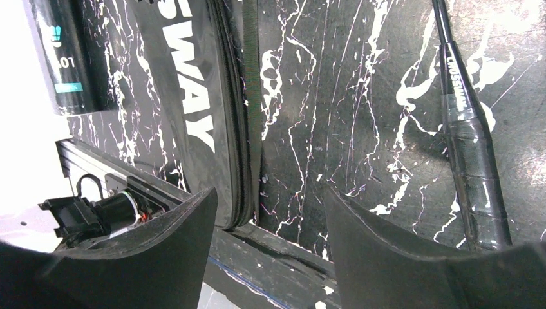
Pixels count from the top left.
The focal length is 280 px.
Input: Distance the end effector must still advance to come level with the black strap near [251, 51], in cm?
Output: 17.8 cm
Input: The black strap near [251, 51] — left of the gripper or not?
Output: yes
